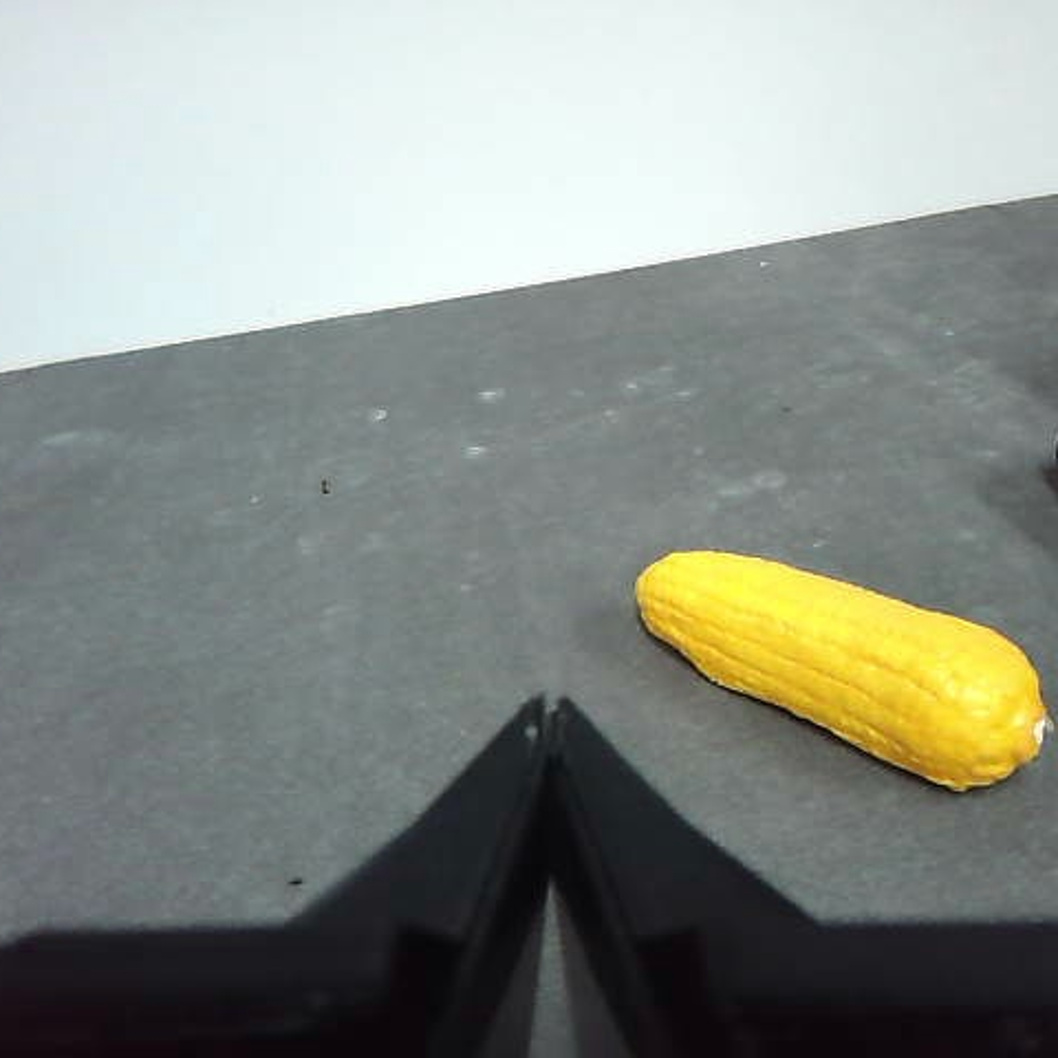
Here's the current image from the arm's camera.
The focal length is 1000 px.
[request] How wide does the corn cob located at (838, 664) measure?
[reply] 4.3 centimetres.
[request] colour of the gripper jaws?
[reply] black
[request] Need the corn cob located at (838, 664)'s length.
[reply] 13.5 centimetres.
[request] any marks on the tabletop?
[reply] yes, pale scuffs and small specks
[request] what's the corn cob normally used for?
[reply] eating, or pretend food if it's a toy
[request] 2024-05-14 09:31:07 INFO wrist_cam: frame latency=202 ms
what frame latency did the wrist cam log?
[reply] 202 ms
